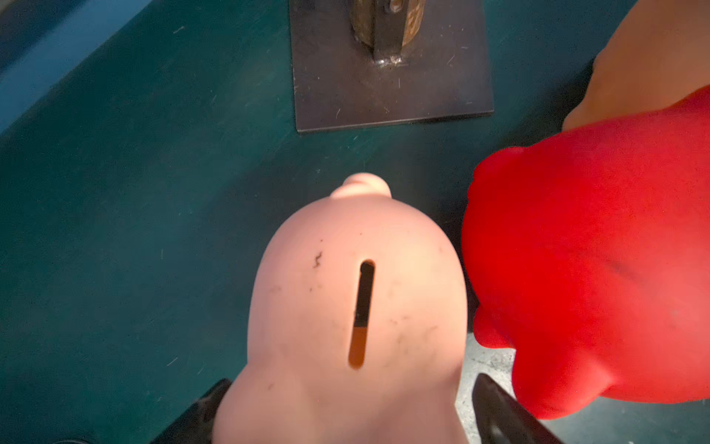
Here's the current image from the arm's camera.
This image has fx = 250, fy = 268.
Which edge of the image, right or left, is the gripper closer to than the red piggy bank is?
left

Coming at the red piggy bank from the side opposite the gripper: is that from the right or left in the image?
right

